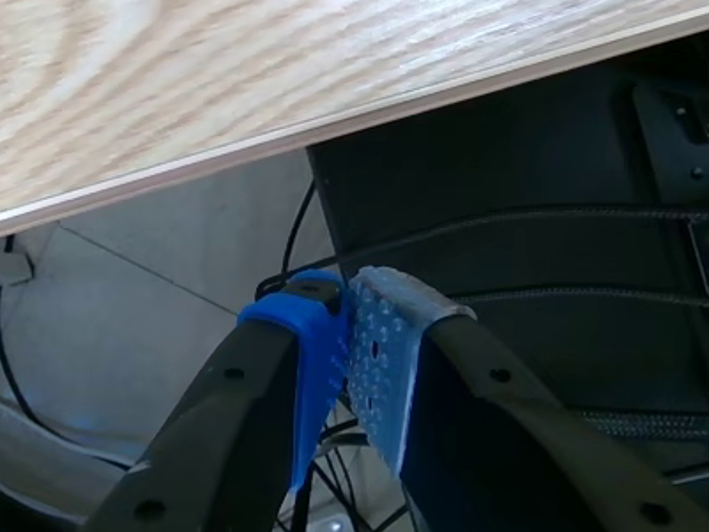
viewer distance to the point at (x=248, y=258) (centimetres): 84
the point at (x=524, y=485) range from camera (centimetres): 8
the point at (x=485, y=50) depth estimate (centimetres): 12
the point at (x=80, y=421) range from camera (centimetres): 82
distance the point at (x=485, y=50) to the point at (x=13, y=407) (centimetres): 85
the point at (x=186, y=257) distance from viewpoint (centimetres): 83
